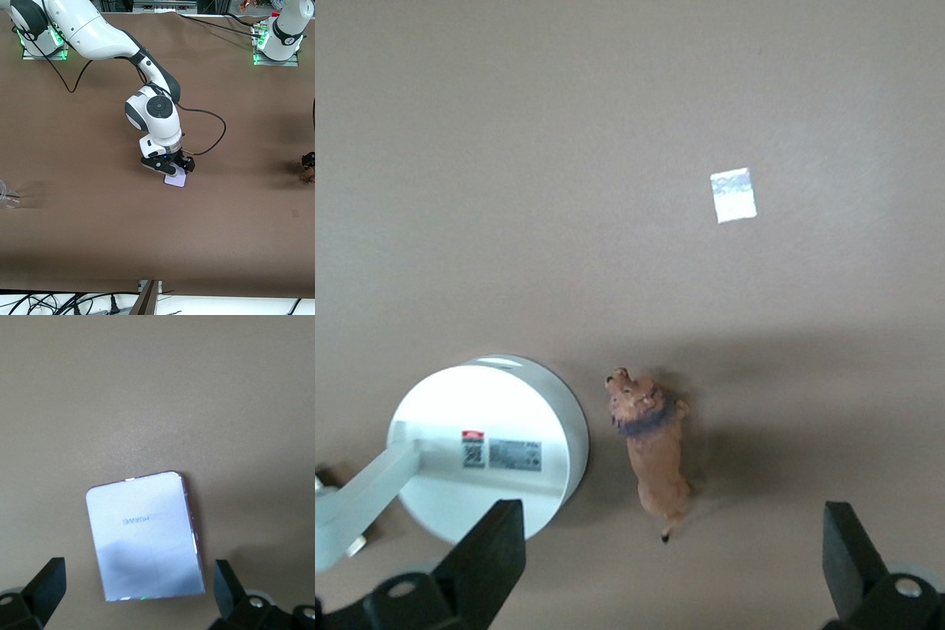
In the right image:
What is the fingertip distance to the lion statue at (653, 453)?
0.117 m.

